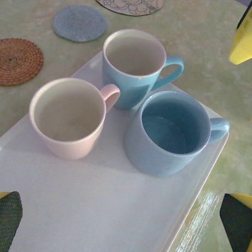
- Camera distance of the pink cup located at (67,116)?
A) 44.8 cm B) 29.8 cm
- B) 29.8 cm
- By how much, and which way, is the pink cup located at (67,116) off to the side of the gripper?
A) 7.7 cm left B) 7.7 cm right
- A) 7.7 cm left
